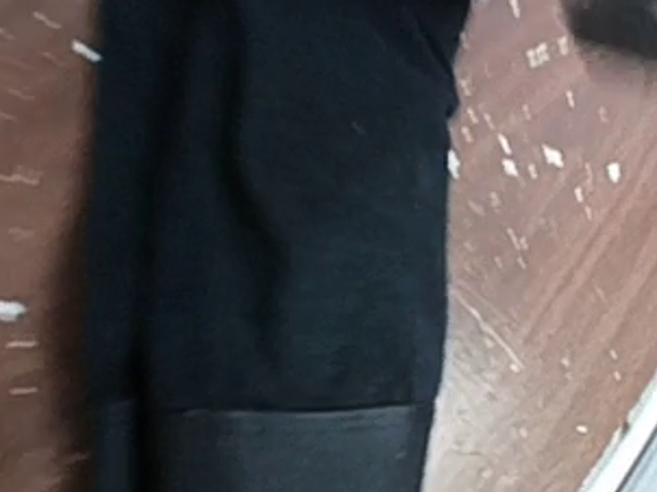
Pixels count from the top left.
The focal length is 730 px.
Which is farther away in this picture, pixel <307, 443> or pixel <631, 355>? Answer in JSON.

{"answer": "pixel <631, 355>"}

what is distance of pixel <460, 395> to the camera
[inches] Answer in JSON.

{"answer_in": 8.4}

Is the camera closer to pixel <542, 410> than to pixel <14, 421>? Answer in JSON.

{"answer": false}

What is the depth value of pixel <120, 279>? [inches] Answer in JSON.

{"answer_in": 7.0}

How far back from the lens is pixel <616, 214>? [inches] Answer in JSON.

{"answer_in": 10.4}

Can you estimate how far pixel <631, 355> is from pixel <307, 443>? [inches] Answer in JSON.

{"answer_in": 5.9}

